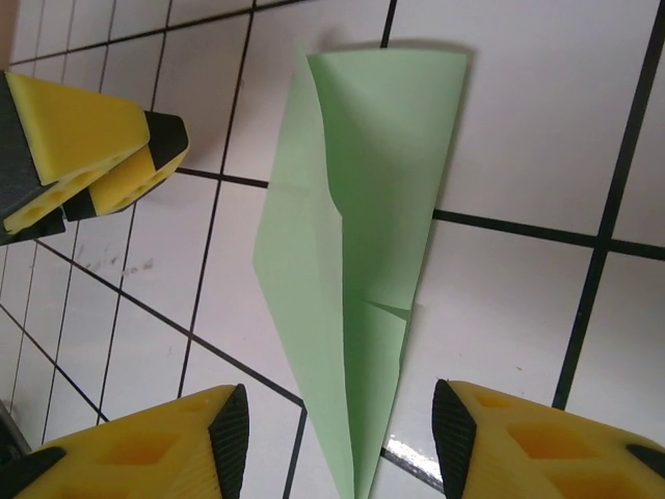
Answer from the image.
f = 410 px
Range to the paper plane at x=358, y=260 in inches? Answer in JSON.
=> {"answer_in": 7.2}
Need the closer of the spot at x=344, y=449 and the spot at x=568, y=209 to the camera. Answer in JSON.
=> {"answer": "spot at x=568, y=209"}
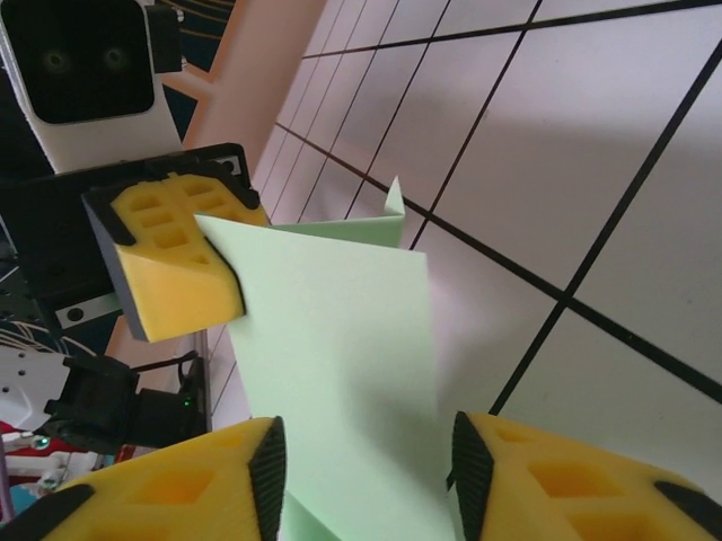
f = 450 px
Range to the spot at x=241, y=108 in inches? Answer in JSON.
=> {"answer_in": 26.8}
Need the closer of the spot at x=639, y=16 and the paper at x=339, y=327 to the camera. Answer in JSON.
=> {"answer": "paper at x=339, y=327"}
